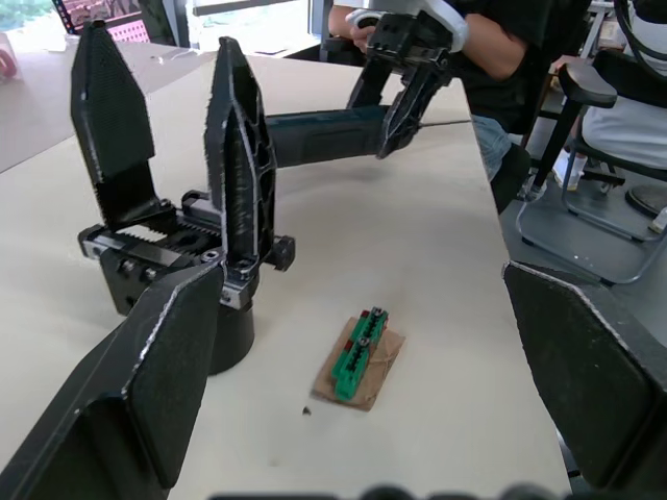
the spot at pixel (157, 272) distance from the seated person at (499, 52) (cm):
100.9
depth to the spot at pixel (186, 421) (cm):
7.6
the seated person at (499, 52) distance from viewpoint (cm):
93.8
